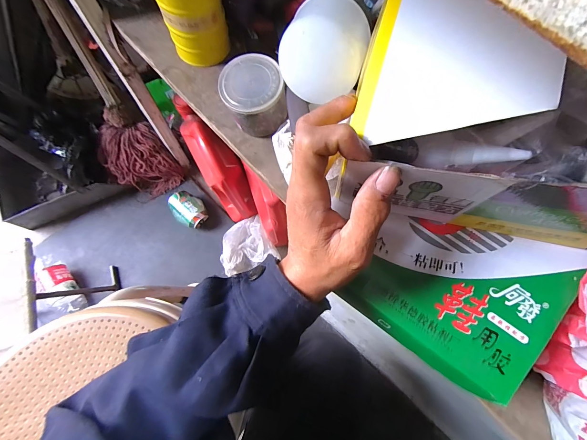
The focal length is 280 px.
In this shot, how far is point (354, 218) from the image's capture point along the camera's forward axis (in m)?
0.190

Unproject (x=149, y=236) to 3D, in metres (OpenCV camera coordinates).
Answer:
(-0.372, 0.045, 0.753)

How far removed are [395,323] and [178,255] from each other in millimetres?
620

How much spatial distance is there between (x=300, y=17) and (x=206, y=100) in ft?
0.620

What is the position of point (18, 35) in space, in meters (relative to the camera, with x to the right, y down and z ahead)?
(-0.632, -0.424, 0.695)

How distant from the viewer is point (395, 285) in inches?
10.58

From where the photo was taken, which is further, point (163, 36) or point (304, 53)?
point (163, 36)

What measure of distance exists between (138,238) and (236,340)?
2.081 feet

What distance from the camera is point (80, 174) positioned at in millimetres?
705

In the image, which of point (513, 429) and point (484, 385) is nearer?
point (484, 385)

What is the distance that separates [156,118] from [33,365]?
50.0 centimetres

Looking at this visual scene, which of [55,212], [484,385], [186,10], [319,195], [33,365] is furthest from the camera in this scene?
[55,212]

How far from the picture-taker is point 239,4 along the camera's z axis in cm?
40.7

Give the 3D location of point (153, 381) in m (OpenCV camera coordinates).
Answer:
(-0.106, 0.124, 0.216)

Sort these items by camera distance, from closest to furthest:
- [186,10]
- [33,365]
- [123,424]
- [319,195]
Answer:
[319,195] < [123,424] < [33,365] < [186,10]

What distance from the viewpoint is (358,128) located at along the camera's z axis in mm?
183

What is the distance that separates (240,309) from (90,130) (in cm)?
71.4

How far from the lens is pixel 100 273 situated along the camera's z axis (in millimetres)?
702

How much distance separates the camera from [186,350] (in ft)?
0.727

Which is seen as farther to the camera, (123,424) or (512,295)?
(512,295)

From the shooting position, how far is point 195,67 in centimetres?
43.1

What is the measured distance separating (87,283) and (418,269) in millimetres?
774

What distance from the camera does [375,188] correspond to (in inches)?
7.22
